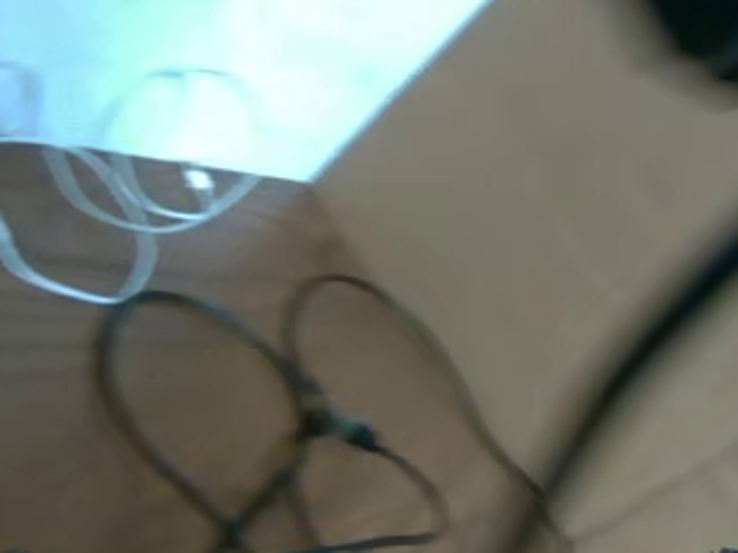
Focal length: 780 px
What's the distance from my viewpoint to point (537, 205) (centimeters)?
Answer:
67.2 centimeters
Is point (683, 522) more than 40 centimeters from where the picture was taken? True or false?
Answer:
true
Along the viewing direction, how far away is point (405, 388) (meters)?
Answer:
0.635 meters
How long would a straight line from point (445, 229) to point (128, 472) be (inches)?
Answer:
16.3 inches
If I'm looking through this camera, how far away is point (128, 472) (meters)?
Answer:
0.358 meters
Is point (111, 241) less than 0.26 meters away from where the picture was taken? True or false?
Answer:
false
